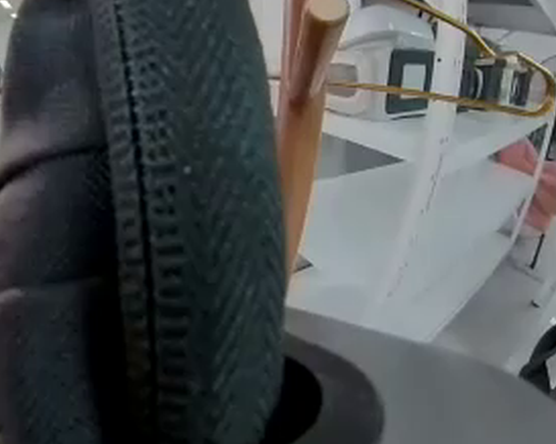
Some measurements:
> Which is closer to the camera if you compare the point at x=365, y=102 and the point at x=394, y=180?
the point at x=365, y=102
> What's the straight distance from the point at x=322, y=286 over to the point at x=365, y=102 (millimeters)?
437 mm
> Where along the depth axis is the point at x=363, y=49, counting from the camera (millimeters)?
629 mm
